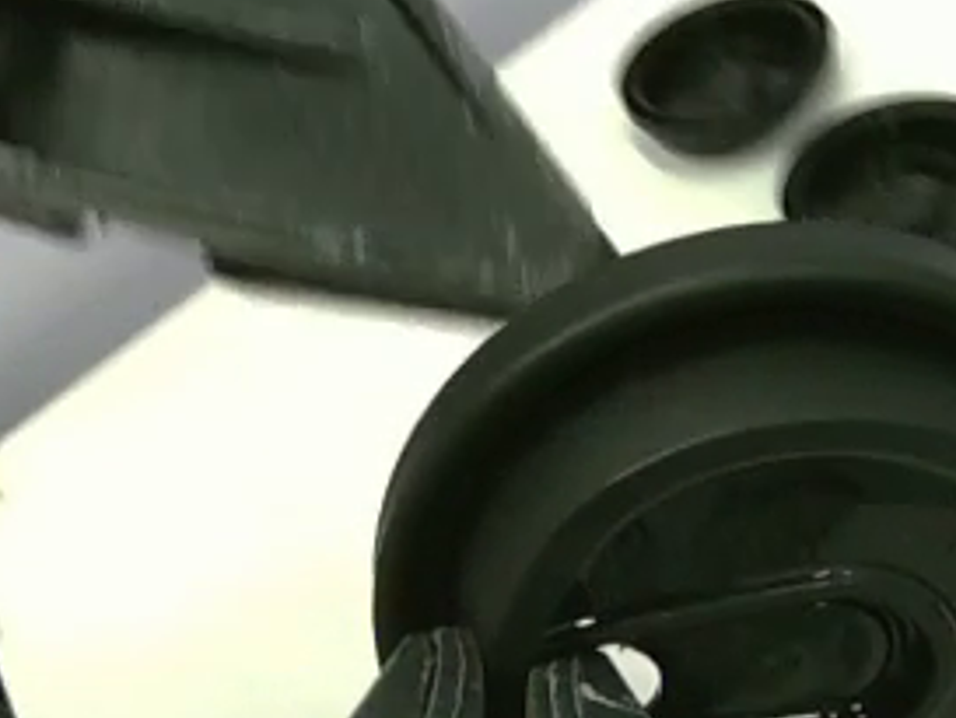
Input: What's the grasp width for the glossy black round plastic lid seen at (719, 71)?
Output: 8.9 cm
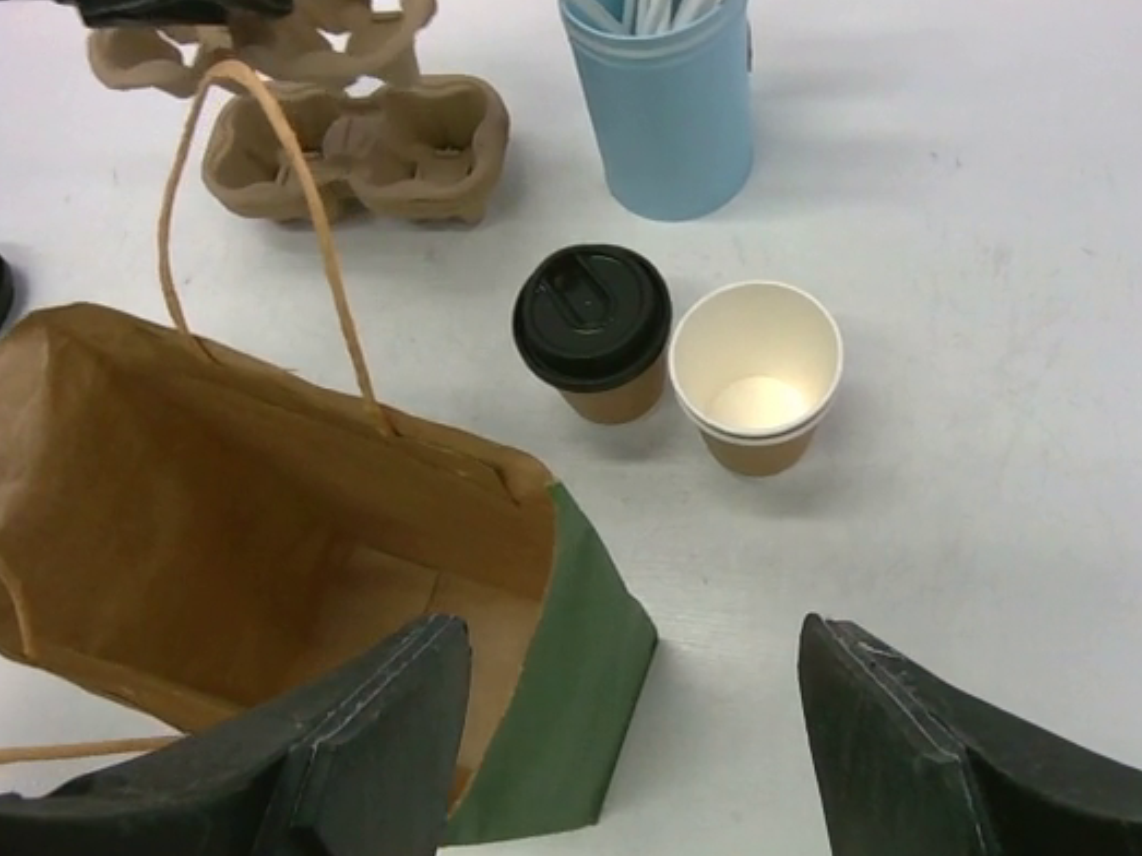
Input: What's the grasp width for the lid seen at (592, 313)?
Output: 8.7 cm
